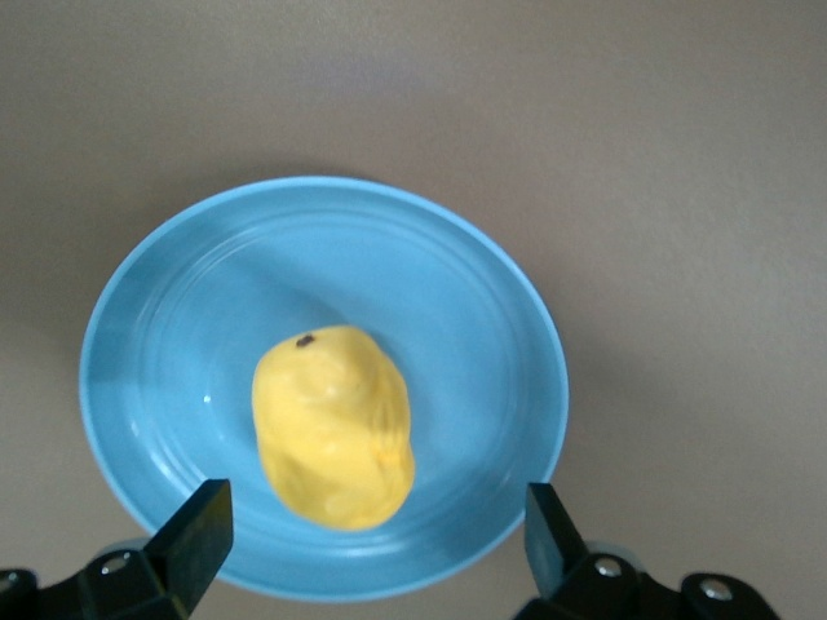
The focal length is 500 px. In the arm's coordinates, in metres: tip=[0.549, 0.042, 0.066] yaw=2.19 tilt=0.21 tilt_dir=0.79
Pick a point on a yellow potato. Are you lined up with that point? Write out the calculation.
Yellow potato: pixel (331, 412)
Spot straight below the gripper: (384, 459)
Offset right in the image ≈ -0.018 m
Offset up in the image ≈ 0.021 m
Image right, in the arm's axes = (cos(yaw), sin(yaw)) = (cos(2.19), sin(2.19)) = (-0.580, 0.814)
Image up, in the arm's axes = (-sin(yaw), cos(yaw)) = (-0.814, -0.580)
Move = offset right × image right + offset up × image up = -0.018 × (-0.580, 0.814) + 0.021 × (-0.814, -0.580) = (-0.007, -0.027) m
Target = tip + move = (0.549, 0.042) + (-0.007, -0.027) = (0.542, 0.015) m
Distance to move = √((-0.007)² + (-0.027)²) = 0.028 m
Lined up (within 0.02 m)? 0.028 ≥ 0.02, so no
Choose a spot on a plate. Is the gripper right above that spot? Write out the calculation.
Plate: pixel (268, 261)
Spot straight below the gripper: (384, 459)
Offset right in the image ≈ -0.046 m
Offset up in the image ≈ 0.065 m
Image right, in the arm's axes = (cos(yaw), sin(yaw)) = (cos(2.19), sin(2.19)) = (-0.580, 0.814)
Image up, in the arm's axes = (-sin(yaw), cos(yaw)) = (-0.814, -0.580)
Move = offset right × image right + offset up × image up = -0.046 × (-0.580, 0.814) + 0.065 × (-0.814, -0.580) = (-0.026, -0.075) m
Target = tip + move = (0.549, 0.042) + (-0.026, -0.075) = (0.523, -0.033) m
Distance to move = √((-0.026)² + (-0.075)²) = 0.079 m
Lined up (within 0.02 m)? 0.079 ≥ 0.02, so no
